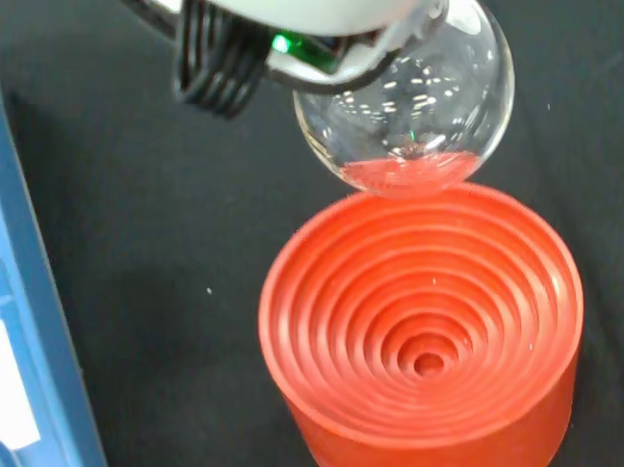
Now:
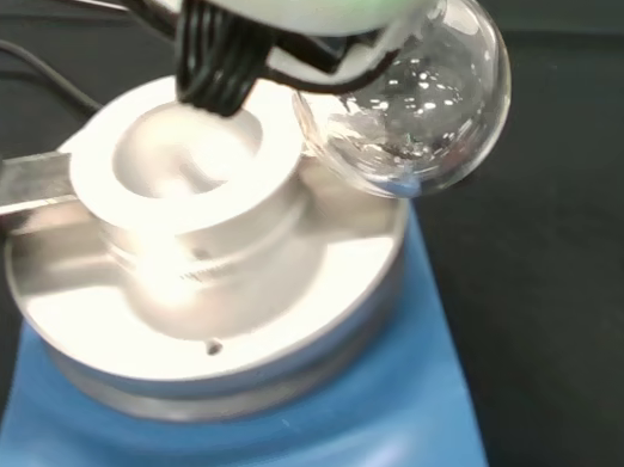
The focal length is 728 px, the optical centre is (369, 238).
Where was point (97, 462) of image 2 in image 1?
out of view
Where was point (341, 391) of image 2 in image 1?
out of view
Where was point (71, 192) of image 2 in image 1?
out of view
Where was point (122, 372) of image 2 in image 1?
out of view
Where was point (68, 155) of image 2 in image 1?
out of view
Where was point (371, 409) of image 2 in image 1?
out of view
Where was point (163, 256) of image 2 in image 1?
out of view
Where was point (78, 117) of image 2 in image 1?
out of view
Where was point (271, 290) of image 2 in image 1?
out of view
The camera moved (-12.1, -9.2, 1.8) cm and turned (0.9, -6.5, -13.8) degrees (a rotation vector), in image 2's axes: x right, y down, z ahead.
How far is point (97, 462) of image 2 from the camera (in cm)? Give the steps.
Match in image 1: out of view, so can't triangulate
Depth by eye: about 23.9 cm
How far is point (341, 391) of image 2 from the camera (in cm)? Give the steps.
Match in image 1: out of view, so can't triangulate
Depth by eye: about 25.2 cm
